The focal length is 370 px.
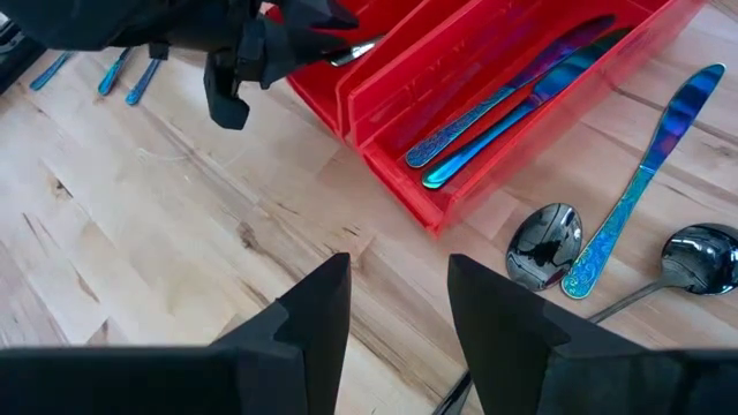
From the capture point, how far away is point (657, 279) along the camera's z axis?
0.859ft

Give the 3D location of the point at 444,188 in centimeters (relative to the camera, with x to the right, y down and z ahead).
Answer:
(6.5, -1.4, 31.7)

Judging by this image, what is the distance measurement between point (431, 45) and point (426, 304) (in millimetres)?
192

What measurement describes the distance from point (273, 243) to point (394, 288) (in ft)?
0.389

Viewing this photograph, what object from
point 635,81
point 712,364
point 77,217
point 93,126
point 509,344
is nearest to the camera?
point 712,364

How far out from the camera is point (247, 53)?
262 millimetres

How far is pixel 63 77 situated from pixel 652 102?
0.663m

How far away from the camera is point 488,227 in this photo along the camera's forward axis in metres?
0.303

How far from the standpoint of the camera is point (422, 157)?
0.330m

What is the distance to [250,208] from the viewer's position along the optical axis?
1.181 feet

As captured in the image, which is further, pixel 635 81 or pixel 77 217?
pixel 77 217

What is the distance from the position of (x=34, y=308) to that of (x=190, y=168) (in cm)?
20.9

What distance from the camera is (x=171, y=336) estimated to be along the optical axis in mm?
333

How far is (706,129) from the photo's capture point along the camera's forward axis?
28.9cm

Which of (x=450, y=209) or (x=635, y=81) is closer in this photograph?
(x=450, y=209)

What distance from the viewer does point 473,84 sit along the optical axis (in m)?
0.333

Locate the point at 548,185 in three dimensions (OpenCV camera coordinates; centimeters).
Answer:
(14.6, -1.7, 30.3)

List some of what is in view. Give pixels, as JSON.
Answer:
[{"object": "slim utensil", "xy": [355, 48]}]
